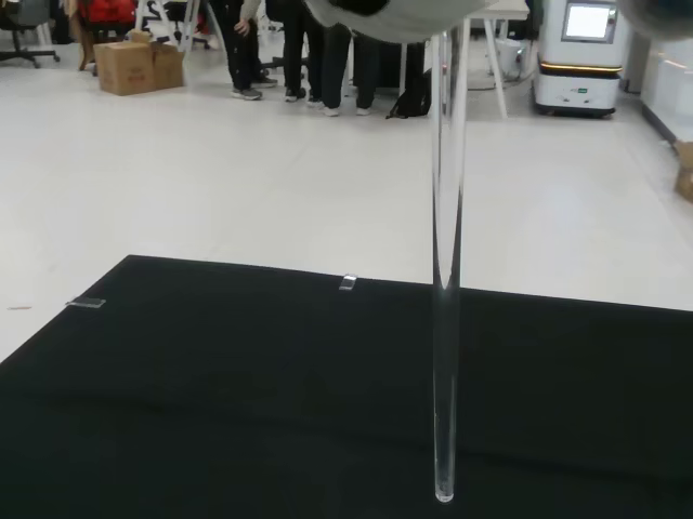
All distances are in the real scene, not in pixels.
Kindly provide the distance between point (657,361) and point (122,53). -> About 4445 millimetres.
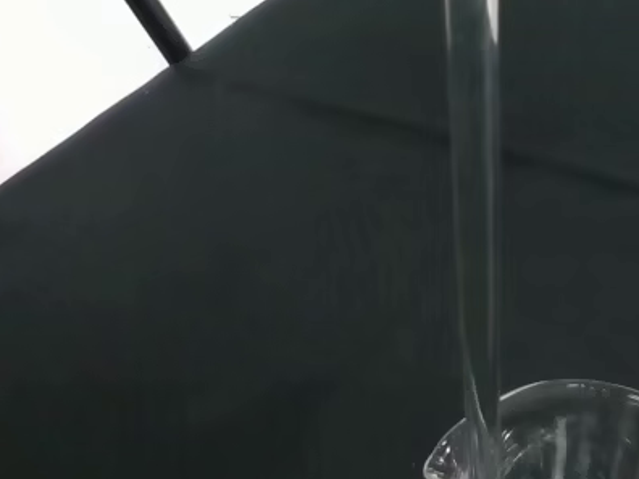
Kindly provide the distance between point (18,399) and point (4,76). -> About 1863 millimetres.
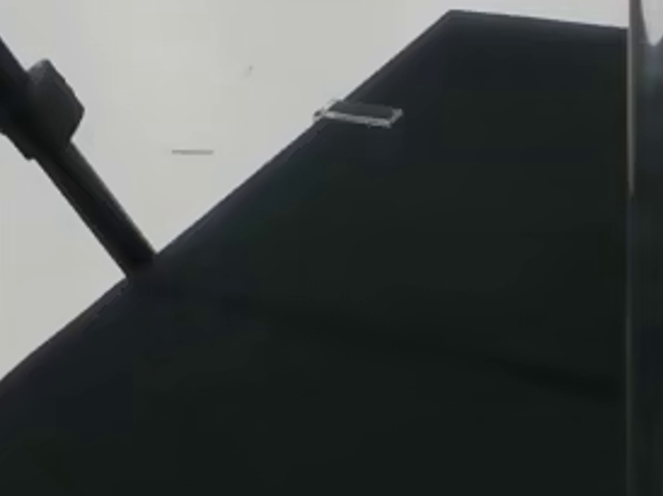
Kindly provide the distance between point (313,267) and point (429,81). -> About 200 millimetres.
